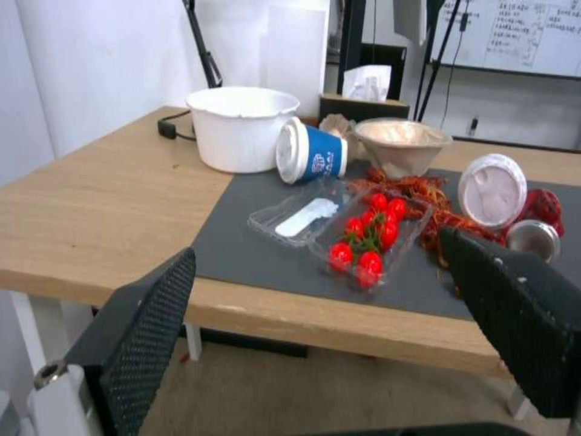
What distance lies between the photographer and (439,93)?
105.79 inches

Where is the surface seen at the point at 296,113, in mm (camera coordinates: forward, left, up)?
(816, -12, 232)

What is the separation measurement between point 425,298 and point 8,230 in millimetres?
506

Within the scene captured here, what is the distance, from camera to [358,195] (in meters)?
0.442

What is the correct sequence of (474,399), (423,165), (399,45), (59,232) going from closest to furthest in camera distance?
1. (59,232)
2. (423,165)
3. (474,399)
4. (399,45)

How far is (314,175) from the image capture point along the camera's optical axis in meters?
0.514

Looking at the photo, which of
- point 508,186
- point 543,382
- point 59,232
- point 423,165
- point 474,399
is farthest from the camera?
point 474,399

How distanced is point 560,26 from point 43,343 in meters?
3.239

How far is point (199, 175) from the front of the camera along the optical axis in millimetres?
527

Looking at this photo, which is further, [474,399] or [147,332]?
[474,399]

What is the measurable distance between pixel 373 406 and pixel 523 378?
110.5 centimetres

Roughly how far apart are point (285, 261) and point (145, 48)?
75.6cm

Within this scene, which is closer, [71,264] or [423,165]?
[71,264]

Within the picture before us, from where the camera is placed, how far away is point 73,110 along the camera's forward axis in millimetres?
916

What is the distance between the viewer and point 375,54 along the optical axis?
2.496 m

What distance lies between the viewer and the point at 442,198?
45.9 cm

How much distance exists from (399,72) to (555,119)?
4.984ft

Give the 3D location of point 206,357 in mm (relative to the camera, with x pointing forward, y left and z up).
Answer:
(1152, 339, -387)

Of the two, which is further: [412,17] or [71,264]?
[412,17]

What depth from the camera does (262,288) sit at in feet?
1.045

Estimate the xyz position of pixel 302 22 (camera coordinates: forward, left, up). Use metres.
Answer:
(0.721, -0.025, 0.375)

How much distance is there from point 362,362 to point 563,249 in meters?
0.884

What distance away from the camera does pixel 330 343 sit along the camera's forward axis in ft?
0.942
